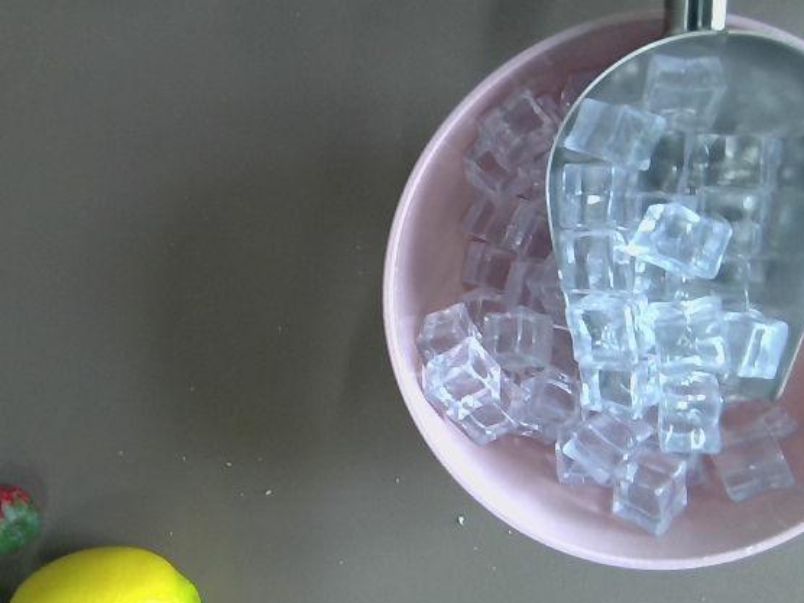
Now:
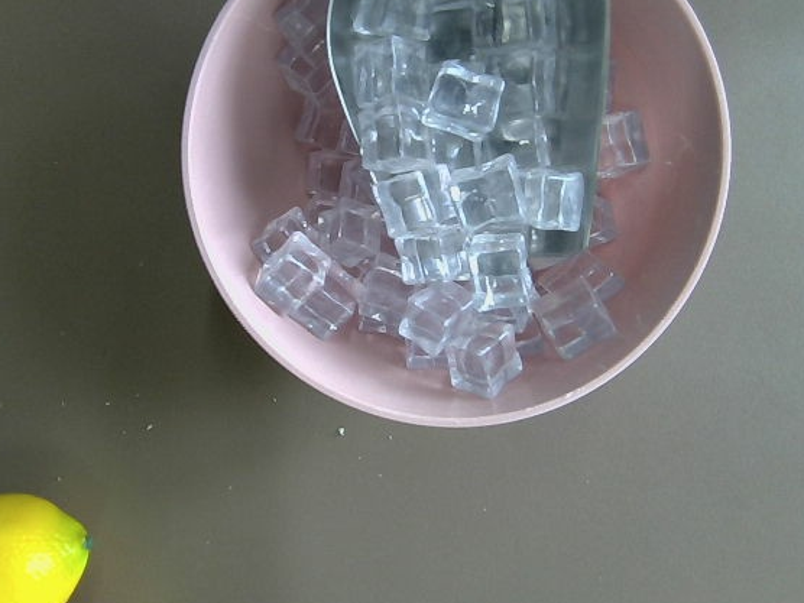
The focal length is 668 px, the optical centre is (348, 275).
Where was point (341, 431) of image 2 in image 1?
[461, 520]
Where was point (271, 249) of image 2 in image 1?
[437, 349]
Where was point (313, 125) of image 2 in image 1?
[482, 218]
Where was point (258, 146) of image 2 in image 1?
[429, 236]
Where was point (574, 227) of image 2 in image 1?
[770, 376]
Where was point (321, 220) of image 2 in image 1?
[487, 319]
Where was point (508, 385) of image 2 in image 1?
[673, 522]
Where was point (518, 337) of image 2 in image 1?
[688, 473]
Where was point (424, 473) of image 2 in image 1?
[538, 572]
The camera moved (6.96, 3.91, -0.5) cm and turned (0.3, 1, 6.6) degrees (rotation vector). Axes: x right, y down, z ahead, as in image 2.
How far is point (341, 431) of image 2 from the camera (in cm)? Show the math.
Match in image 1: (461, 520)
Lens distortion: small
Without the rotation = (461, 520) rotated by (-0.3, -1, -6.6) degrees = (477, 509)
Shift in x = 477 - 341 = 136 px
Pixels from centre = 477 - 348 = 129 px
Depth = (focal length × move right - pixels from centre × move ahead) / shift = (668 × 6.96 - 129 × (-0.5)) / 136 = (4649.28 - (-64.5)) / 136 = 4713.78 / 136 = 34.7 cm
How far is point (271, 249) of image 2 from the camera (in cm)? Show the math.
Match in image 1: (437, 349)
Lens distortion: small
Without the rotation = (437, 349) rotated by (-0.3, -1, -6.6) degrees = (433, 342)
Shift in x = 433 - 271 = 162 px
Pixels from centre = 433 - 348 = 85 px
Depth = (focal length × move right - pixels from centre × move ahead) / shift = (668 × 6.96 - 85 × (-0.5)) / 162 = (4649.28 - (-42.5)) / 162 = 4691.78 / 162 = 29.0 cm
